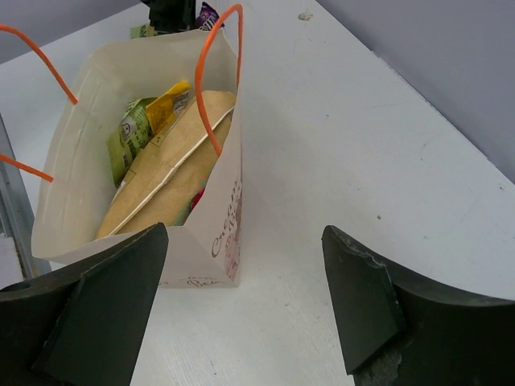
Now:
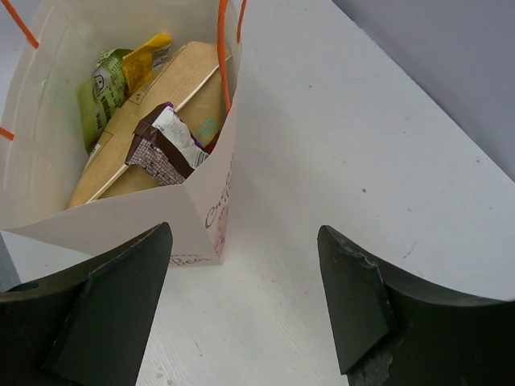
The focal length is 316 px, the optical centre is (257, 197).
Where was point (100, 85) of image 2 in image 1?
[126, 131]
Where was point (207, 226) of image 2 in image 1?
[214, 255]
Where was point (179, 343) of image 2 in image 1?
[195, 361]
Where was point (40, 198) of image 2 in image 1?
[73, 230]
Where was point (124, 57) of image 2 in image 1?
[147, 106]
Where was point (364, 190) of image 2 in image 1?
[379, 217]
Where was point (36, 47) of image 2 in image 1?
[75, 103]
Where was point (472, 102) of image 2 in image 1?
[493, 129]
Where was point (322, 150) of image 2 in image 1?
[337, 178]
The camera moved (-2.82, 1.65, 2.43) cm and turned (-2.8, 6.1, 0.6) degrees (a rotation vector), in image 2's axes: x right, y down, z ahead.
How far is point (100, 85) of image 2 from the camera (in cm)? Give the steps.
In image 1: (126, 131)
Lens distortion: small
Corrected for the turn = (126, 131) rotated by (2.8, -6.1, -0.6) degrees = (82, 112)
Disparity in y = 112 - 85 = 27 px
Pixels from centre = 112 - 197 = -85 px
Depth = (focal length * move down - pixels from centre * move ahead) / disparity = (316 * 1.65 - (-85) * 2.43) / 27 = (521.4 - (-206.55)) / 27 = 727.95 / 27 = 27.0 cm
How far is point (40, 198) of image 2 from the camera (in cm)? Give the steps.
In image 1: (73, 230)
Lens distortion: small
Corrected for the turn = (73, 230) rotated by (2.8, -6.1, -0.6) degrees = (26, 218)
Disparity in y = 218 - 198 = 20 px
Pixels from centre = 218 - 197 = 21 px
Depth = (focal length * move down - pixels from centre * move ahead) / disparity = (316 * 1.65 - 21 * 2.43) / 20 = (521.4 - 51.03) / 20 = 470.37 / 20 = 23.5 cm
